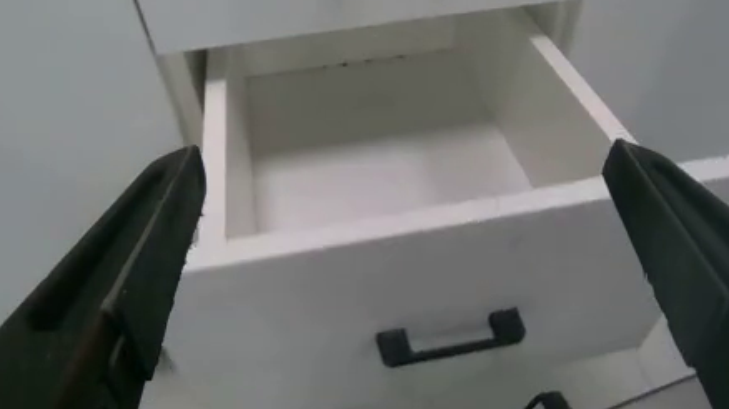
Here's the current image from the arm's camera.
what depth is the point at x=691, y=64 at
Roughly 507 millimeters
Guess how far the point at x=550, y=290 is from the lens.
Roughly 364 millimeters
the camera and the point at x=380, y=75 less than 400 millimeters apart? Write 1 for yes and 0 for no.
0
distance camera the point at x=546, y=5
Roughly 486 millimeters
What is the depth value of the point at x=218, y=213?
Roughly 369 millimeters
